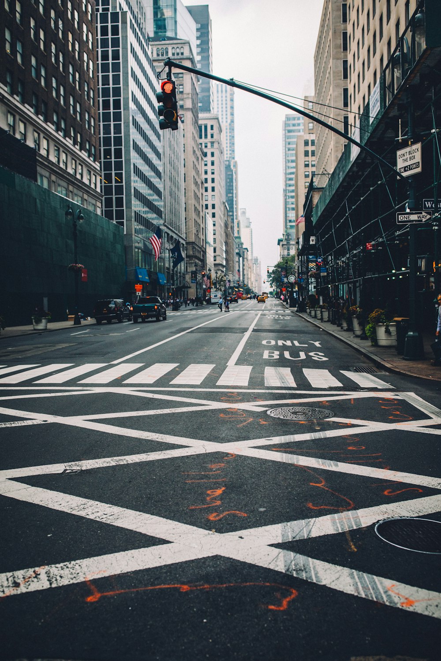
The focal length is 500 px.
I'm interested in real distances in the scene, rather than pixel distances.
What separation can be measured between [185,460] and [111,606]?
2.92 m

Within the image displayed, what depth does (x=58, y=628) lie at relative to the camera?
2.84 m

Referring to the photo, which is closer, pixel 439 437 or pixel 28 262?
pixel 439 437

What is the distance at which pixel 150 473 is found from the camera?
548 cm

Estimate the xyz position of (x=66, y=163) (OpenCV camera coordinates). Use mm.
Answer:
(-16393, -17753, 53250)

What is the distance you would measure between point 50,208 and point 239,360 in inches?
1460

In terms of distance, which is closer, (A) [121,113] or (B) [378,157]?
(B) [378,157]

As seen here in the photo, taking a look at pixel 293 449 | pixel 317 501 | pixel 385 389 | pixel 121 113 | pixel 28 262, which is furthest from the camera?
pixel 121 113

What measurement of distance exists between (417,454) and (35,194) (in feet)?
141

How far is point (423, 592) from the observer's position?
314 centimetres

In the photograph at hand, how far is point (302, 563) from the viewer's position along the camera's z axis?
11.5 feet

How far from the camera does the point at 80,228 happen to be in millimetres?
54688

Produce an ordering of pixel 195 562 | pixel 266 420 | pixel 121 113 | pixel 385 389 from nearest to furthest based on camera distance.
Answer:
pixel 195 562 < pixel 266 420 < pixel 385 389 < pixel 121 113

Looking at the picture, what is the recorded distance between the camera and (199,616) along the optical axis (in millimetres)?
2932

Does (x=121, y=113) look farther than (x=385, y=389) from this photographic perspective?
Yes

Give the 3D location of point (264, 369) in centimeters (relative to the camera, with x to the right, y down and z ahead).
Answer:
(122, 108, 1381)

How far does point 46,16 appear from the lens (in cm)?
4794

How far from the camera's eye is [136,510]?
446cm

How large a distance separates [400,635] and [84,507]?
2854mm

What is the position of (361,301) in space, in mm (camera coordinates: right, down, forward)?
(7110, -1458, 25266)

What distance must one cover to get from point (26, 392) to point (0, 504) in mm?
6389

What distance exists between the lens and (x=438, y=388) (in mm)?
10781

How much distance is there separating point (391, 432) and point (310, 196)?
253ft
